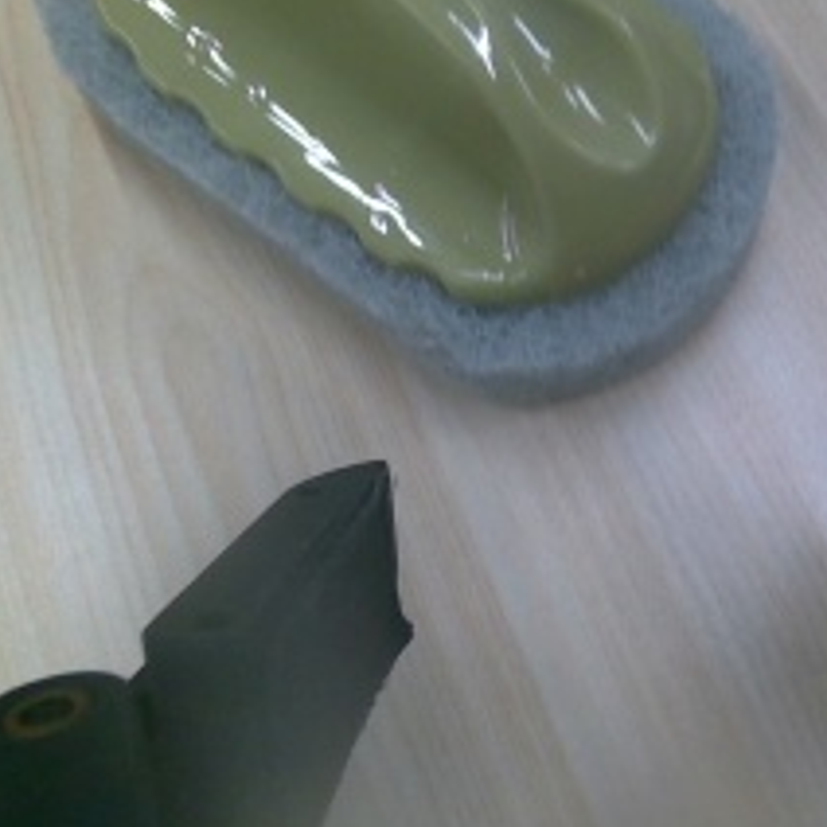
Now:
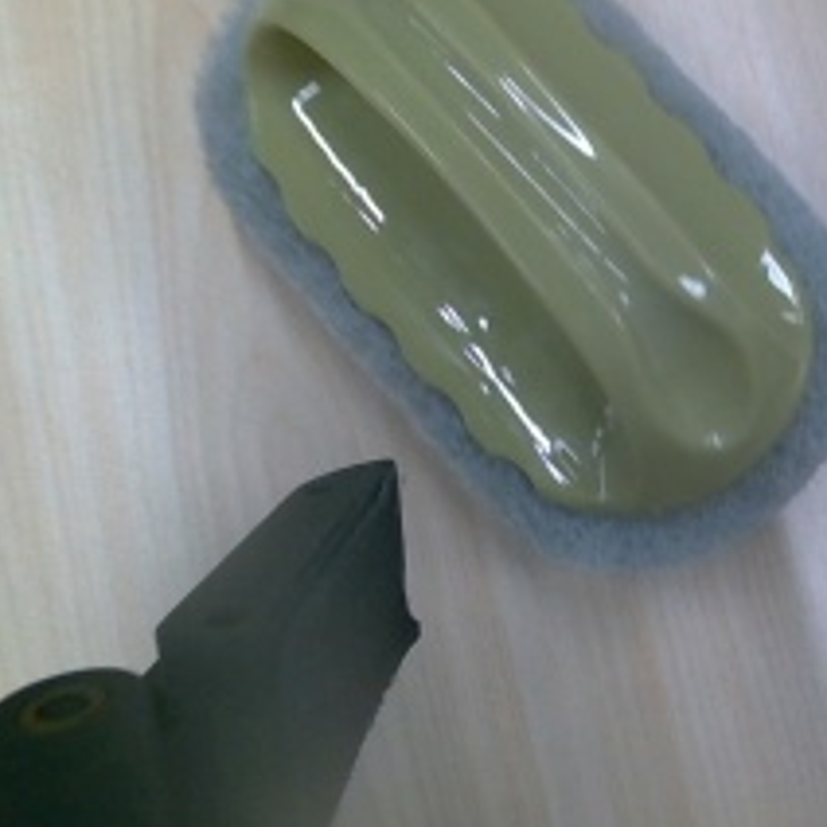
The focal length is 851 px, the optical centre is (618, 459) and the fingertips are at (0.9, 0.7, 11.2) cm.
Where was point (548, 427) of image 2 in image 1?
[452, 219]
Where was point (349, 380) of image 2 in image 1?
[233, 248]
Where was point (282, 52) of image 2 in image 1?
out of view
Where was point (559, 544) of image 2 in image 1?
[486, 349]
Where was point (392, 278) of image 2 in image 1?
[261, 108]
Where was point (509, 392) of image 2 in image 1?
[403, 191]
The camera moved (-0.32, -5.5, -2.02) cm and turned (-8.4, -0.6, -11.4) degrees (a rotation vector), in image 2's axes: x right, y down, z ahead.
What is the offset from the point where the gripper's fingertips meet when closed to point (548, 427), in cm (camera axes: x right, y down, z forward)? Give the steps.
Match in image 1: (452, 219)
Lens distortion: small
Without the rotation = (452, 219) rotated by (8.4, 0.6, 11.4) degrees = (518, 49)
Shift in y = 49 - 427 = -378 px
Pixels from centre = 49 - 459 = -410 px
Depth = (focal length × move down - pixels from centre × move ahead) / shift = (851 × (-5.5) - (-410) × (-2.02)) / (-378) = (-4680.5 - 828.2) / (-378) = -5508.7 / (-378) = 14.6 cm
Right of the camera = (x - centre x) × depth / focal length = (548 - 618) × 14.6 / 851 = -1.2 cm
Down from the camera = (y - centre y) × depth / focal length = (427 - 459) × 14.6 / 851 = -0.5 cm
Offset = (right, down, depth) - fingertips = (-1.2, -0.5, 14.6) - (0.9, 0.7, 11.2) = (-2.1, -1.2, 3.4) cm
Between the fingers? no
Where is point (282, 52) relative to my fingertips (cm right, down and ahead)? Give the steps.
Match in image 1: out of view, so can't triangulate
Depth ≈ 14.1 cm
Right of the camera = (x - centre x) × depth / focal length = (282 - 618) × 14.1 / 851 = -5.6 cm
Down from the camera = (y - centre y) × depth / focal length = (52 - 459) × 14.1 / 851 = -6.7 cm
Offset = (right, down, depth) - fingertips = (-5.6, -6.7, 14.1) - (0.9, 0.7, 11.2) = (-6.5, -7.4, 2.9) cm
Between the fingers? no
